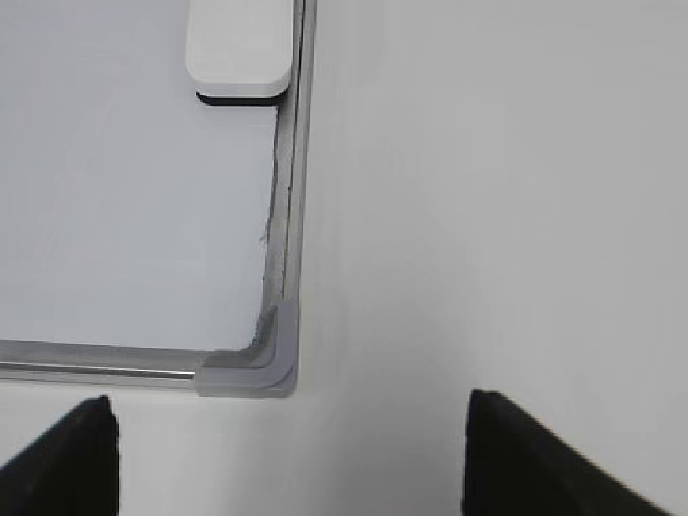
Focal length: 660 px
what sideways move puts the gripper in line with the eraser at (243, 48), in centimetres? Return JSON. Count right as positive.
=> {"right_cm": -2.0}
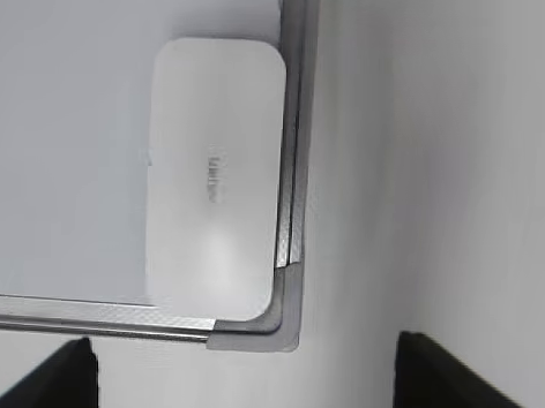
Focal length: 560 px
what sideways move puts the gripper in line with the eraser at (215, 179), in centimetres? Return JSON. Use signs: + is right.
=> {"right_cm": -1.1}
